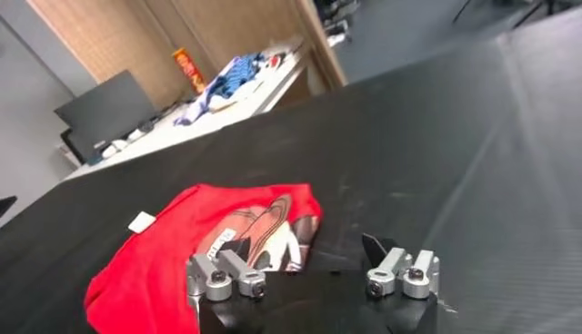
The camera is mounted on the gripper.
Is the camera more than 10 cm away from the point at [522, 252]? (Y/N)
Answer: Y
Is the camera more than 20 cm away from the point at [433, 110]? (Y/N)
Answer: Y
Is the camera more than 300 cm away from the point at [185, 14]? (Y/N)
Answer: N
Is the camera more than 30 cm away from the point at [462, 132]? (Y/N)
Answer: Y
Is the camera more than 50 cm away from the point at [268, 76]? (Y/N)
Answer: Y
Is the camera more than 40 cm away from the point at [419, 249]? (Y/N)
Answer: N
